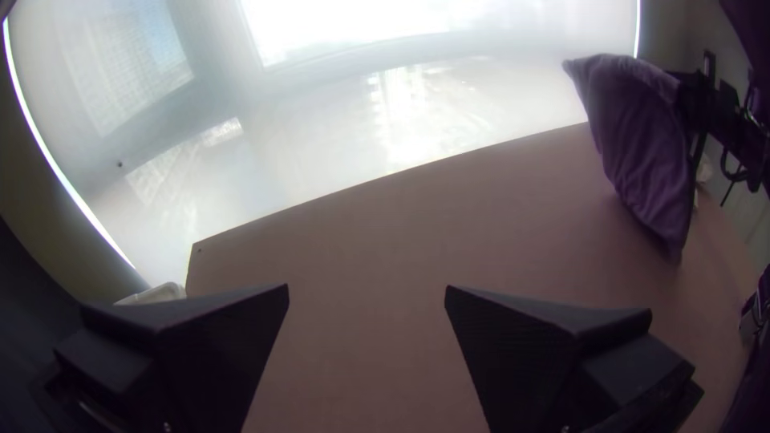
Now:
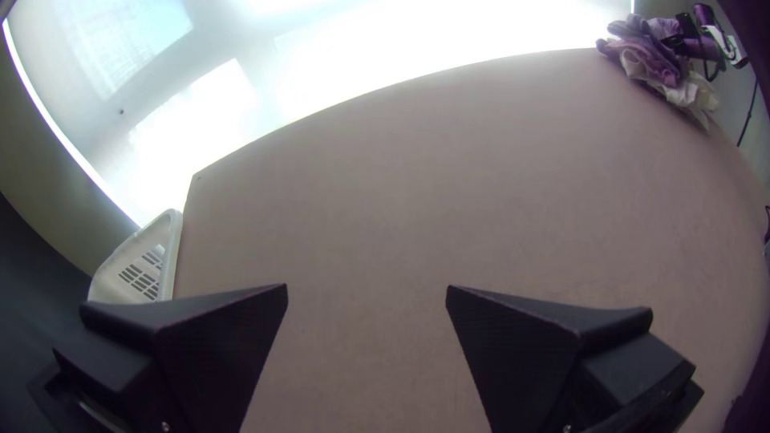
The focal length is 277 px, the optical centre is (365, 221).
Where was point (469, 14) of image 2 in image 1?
[477, 87]
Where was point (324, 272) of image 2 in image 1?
[328, 377]
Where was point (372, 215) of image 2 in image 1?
[372, 328]
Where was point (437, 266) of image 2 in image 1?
[426, 381]
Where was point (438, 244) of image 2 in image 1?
[428, 362]
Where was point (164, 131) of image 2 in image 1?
[162, 181]
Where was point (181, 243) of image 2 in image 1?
hidden
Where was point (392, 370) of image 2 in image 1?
out of view
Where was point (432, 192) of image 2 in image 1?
[427, 309]
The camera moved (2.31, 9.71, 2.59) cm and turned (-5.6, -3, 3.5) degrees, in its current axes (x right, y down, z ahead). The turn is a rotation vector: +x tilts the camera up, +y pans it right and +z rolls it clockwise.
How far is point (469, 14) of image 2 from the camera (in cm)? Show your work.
Match in image 1: (477, 87)
Lens distortion: too large to triangulate
Depth by eye ≈ 46.0 cm
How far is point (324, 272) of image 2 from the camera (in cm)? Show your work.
Match in image 1: (328, 377)
Lens distortion: too large to triangulate
Depth by eye ≈ 25.9 cm
